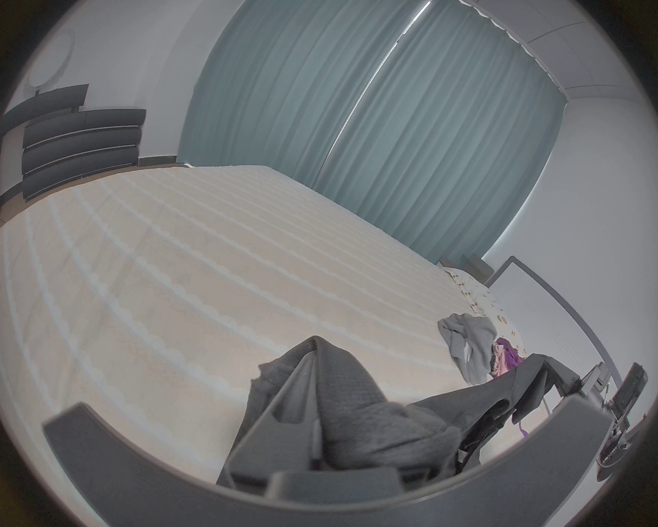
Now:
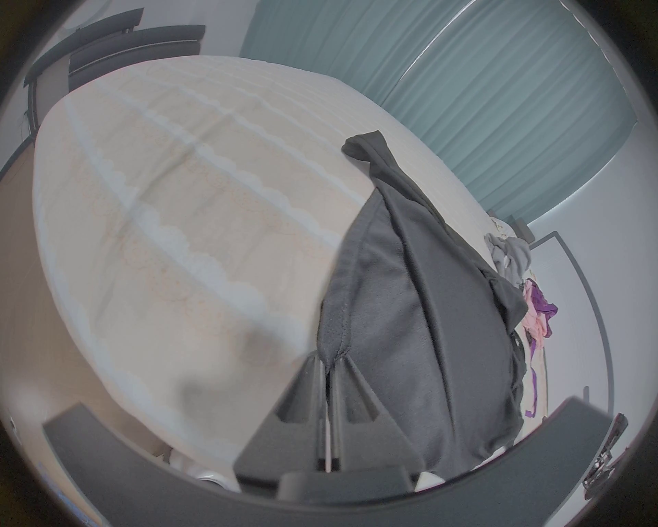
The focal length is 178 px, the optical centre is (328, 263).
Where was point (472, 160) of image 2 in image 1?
[412, 217]
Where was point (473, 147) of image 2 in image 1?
[410, 204]
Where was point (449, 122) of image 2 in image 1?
[382, 187]
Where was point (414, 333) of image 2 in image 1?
out of view
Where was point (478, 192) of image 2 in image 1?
[426, 245]
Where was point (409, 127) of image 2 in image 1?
[345, 200]
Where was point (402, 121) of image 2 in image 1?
[337, 196]
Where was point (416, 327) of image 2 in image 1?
out of view
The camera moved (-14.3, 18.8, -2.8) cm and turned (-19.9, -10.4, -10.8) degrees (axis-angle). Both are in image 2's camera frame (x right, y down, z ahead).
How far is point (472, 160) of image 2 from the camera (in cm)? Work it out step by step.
Match in image 1: (412, 217)
Lens distortion: too large to triangulate
Depth by eye ≈ 105.7 cm
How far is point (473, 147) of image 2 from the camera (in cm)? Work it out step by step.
Match in image 1: (410, 204)
Lens distortion: too large to triangulate
Depth by eye ≈ 98.5 cm
